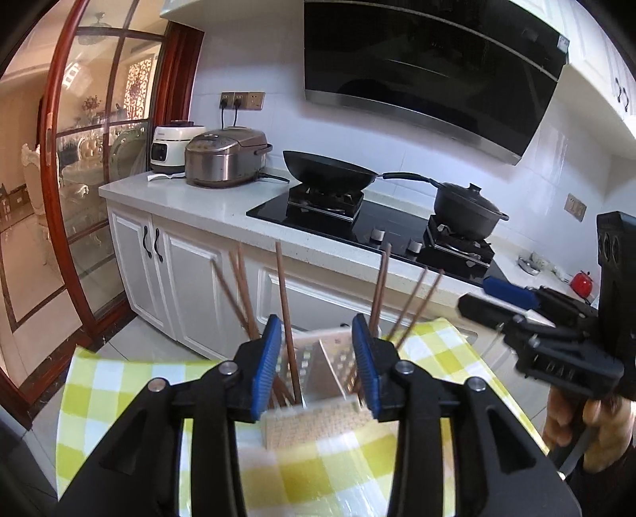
What's the depth of the wok located at (329, 169) in this frame? Report lengths in meters. Digits only.
0.620
If you measured from the camera, how much farther would the lidded pot located at (465, 207) be than the point at (341, 339)? Report lengths in meters. Digits only.
0.327
Let me check the distance from the white perforated basket located at (318, 426) to the point at (268, 310). Report lengths in meters. Digits only.
0.500
the depth at the white perforated basket located at (318, 426)? Report lengths in meters. Digits only.
0.213
Which object has the greater depth, the white counter located at (190, 198) or the point at (368, 353)?
white counter located at (190, 198)
What's the range from the camera to the point at (268, 310)? Report lengths in meters. Digits only.
0.692
